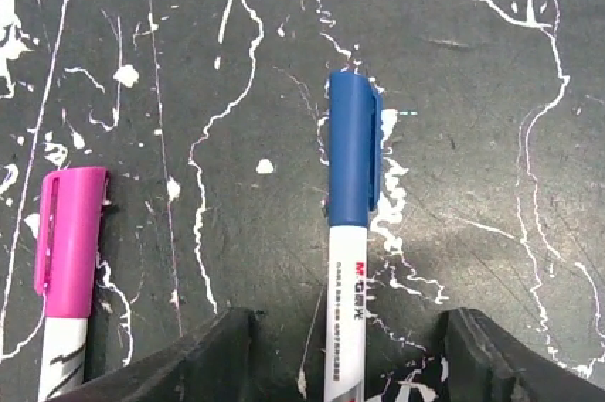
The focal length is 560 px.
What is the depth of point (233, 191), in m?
0.157
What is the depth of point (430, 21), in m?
0.161
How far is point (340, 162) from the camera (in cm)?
14.8
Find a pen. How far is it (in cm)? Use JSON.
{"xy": [72, 194], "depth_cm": 14.6}
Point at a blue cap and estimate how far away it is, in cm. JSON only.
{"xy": [356, 105], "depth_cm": 14.8}
